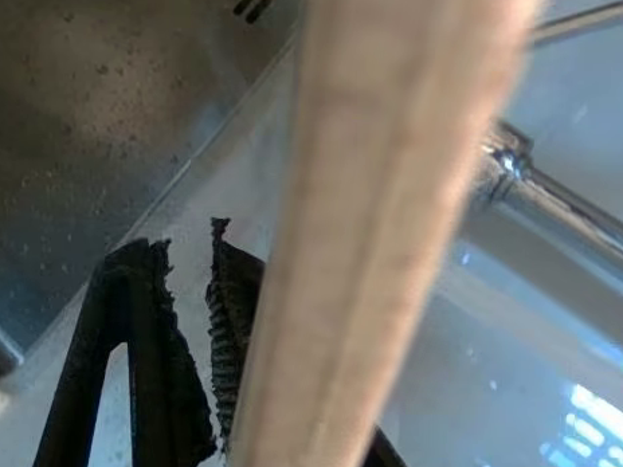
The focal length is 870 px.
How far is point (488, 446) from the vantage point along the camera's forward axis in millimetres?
499

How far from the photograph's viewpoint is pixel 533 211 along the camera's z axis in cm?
48.0

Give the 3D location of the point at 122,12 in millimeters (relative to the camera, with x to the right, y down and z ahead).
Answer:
(-104, -122, 477)

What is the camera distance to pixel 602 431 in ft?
1.636

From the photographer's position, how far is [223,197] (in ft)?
1.526

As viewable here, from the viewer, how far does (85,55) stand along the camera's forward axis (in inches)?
18.56

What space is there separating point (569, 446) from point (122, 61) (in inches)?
12.51

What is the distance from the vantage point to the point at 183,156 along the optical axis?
1.503 feet

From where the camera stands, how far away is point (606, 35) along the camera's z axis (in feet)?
1.822

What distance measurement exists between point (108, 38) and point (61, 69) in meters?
0.031

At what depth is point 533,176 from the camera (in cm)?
47.8

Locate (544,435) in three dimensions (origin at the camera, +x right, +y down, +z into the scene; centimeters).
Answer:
(12.2, 11.0, 49.9)

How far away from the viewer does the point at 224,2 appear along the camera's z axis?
47.7 cm

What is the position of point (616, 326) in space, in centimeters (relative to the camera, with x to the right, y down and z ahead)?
(15.7, 5.1, 50.4)
